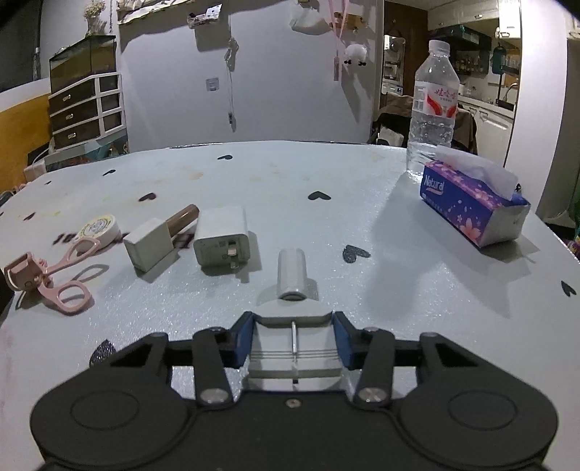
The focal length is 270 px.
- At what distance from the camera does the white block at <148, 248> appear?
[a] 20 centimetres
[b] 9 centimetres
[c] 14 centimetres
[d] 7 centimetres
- a
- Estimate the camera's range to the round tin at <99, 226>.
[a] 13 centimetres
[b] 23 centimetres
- b
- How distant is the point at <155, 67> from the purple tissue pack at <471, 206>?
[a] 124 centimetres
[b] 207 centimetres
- a
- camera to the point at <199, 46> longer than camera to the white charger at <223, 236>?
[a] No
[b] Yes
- b
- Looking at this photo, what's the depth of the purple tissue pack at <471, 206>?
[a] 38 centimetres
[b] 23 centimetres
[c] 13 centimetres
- b
